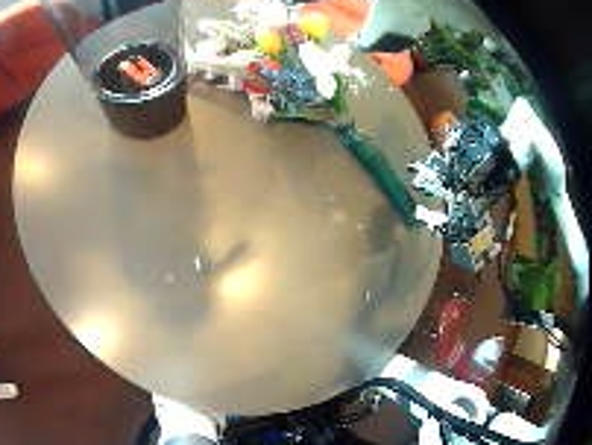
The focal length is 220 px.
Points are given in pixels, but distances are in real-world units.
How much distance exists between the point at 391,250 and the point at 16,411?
193.8 centimetres

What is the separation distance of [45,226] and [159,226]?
0.171 metres

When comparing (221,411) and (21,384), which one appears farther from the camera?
(21,384)

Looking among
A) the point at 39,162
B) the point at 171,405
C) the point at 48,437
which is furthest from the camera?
the point at 48,437

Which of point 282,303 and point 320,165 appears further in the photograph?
point 320,165

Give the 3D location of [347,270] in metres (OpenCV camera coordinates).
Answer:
(0.088, 0.077, 0.382)

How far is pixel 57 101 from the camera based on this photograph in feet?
0.651

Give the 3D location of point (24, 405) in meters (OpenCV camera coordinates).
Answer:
(-1.375, 0.966, 0.247)

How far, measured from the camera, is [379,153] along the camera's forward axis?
16.95 inches

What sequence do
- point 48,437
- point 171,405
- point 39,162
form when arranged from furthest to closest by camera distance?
point 48,437 > point 171,405 > point 39,162

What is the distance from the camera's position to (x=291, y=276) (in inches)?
12.99

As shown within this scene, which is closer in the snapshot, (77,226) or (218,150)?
(77,226)

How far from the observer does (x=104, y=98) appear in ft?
0.558

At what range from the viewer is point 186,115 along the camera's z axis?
0.964 ft

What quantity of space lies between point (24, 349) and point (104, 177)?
4.094ft

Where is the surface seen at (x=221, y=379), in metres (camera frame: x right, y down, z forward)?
(-0.092, 0.228, 0.255)

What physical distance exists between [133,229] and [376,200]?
41.4 cm

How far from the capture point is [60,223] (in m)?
0.180

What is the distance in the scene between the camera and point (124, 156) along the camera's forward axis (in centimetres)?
24.1

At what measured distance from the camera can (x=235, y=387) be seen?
263 millimetres

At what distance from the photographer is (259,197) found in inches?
12.76

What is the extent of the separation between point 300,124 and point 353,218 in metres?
0.177

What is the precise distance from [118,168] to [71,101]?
0.164 meters
